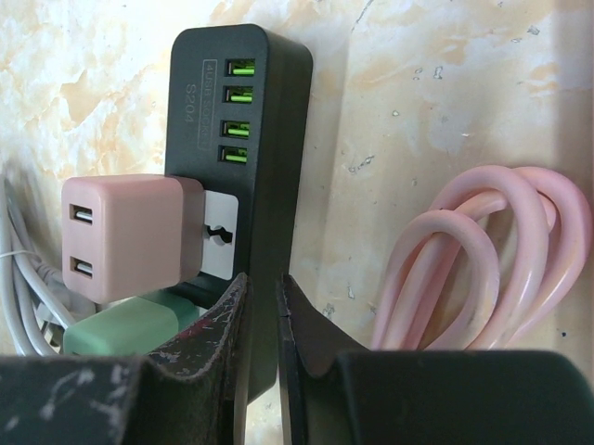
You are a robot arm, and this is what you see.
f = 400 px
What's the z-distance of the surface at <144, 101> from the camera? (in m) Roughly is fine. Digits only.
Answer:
0.21
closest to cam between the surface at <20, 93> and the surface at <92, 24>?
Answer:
surface at <92, 24>
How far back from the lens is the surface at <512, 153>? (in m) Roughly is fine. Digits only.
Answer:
0.13
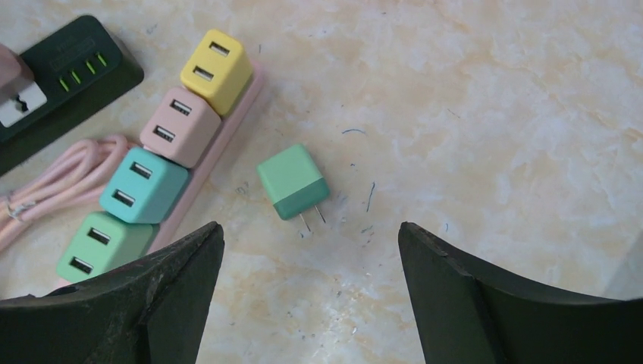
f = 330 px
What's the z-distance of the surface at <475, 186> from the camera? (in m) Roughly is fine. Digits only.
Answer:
0.27
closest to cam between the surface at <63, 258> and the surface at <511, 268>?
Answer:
surface at <63, 258>
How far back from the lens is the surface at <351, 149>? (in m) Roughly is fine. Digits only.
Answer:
0.27
